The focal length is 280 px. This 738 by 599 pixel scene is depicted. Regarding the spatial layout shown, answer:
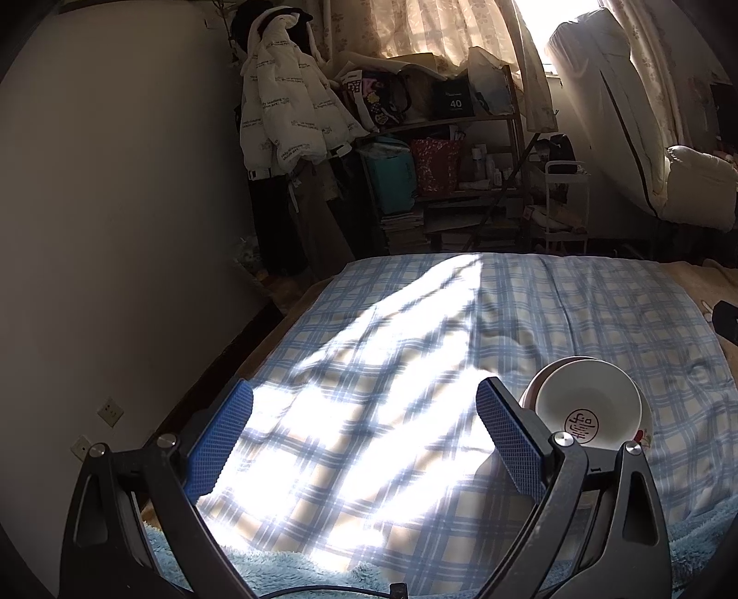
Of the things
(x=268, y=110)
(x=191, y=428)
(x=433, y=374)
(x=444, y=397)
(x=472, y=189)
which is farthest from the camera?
(x=472, y=189)

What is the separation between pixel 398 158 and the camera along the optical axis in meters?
1.027

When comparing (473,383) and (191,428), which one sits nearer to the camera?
(191,428)

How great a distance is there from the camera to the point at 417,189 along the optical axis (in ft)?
3.732

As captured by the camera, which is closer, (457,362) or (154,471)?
(154,471)

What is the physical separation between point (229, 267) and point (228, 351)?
388 millimetres

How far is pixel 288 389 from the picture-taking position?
1.417ft

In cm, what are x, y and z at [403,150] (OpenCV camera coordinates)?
(15.5, -60.0, 102.6)

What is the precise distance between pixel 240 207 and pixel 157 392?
922 millimetres

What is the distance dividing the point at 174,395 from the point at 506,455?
1.276 metres

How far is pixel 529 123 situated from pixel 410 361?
99.2 centimetres

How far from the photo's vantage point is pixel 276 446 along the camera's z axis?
326 millimetres

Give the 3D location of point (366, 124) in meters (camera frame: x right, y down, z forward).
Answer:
(0.007, -0.726, 1.015)

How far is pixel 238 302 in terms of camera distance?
127.7 cm

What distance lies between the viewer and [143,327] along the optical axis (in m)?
0.853

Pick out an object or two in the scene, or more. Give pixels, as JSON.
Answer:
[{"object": "wall", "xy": [115, 207]}]

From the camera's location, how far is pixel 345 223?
1271mm

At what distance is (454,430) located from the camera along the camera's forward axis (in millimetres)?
300
